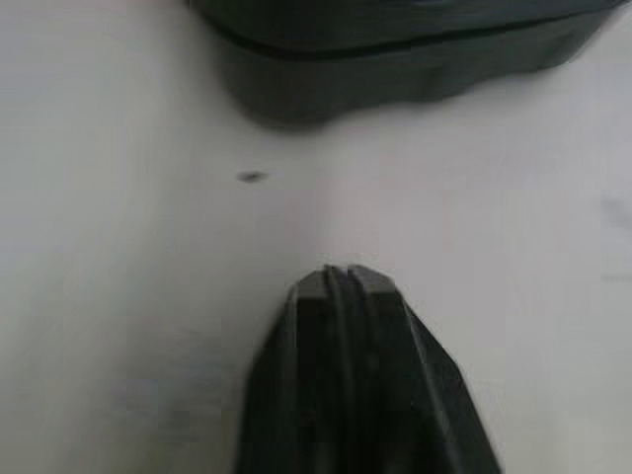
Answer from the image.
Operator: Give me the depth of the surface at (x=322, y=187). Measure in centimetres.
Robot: Roughly 10.8 cm
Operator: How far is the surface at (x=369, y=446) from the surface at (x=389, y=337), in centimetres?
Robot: Roughly 1.7 cm
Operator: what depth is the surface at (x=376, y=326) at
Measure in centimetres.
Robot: Roughly 6.7 cm
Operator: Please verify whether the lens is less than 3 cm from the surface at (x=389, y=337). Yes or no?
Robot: No
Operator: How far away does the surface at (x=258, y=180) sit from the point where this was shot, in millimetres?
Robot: Roughly 107 mm
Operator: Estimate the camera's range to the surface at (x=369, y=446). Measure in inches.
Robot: Roughly 2.3 in
